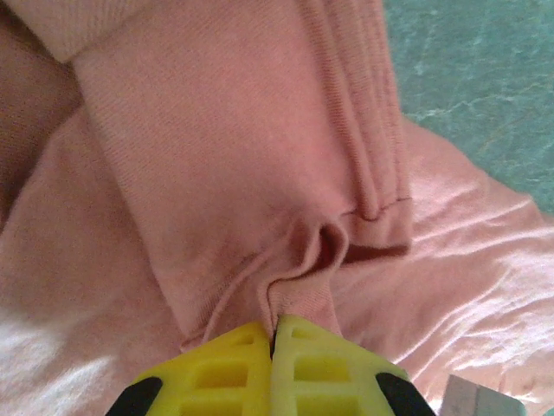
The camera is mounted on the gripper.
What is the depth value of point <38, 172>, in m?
0.076 m or so.

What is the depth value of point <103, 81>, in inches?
Around 2.7 in.

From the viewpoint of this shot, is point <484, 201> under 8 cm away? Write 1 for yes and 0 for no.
0

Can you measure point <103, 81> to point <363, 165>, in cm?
Approximately 7.3 cm.

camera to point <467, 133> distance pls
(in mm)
Its depth is about 137 mm.

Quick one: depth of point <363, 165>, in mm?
104 mm.

